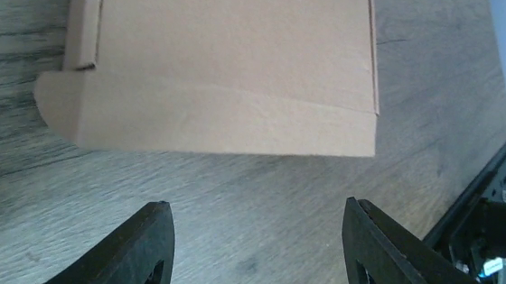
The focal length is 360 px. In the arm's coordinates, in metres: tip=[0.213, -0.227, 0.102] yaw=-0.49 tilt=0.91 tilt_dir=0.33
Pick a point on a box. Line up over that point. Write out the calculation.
Box: pixel (220, 37)
Where the gripper would land: (126, 194)
Gap right in the picture ≈ 0.026 m
Gap up in the picture ≈ 0.074 m
Picture right, in the arm's axes = (cos(yaw), sin(yaw)) = (cos(-0.49), sin(-0.49)) = (0.882, -0.471)
Picture up, in the arm's axes = (-sin(yaw), cos(yaw)) = (0.471, 0.882)
Move = gap right × picture right + gap up × picture up = 0.026 × (0.882, -0.471) + 0.074 × (0.471, 0.882) = (0.058, 0.053) m
Goal = tip + move = (0.213, -0.227) + (0.058, 0.053) = (0.271, -0.174) m
Distance to move = √(0.058² + 0.053²) = 0.079 m
Lined up before moving (within 0.02 m)? 0.079 ≥ 0.02, so no
